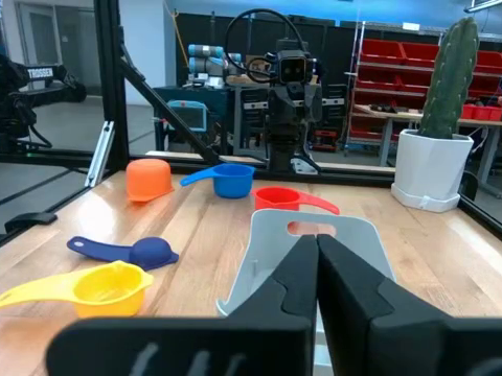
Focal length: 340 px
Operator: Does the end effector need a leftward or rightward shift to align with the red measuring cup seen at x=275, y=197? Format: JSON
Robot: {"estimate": "left"}
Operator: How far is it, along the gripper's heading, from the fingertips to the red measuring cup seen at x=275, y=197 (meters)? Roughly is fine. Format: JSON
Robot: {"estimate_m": 0.42}
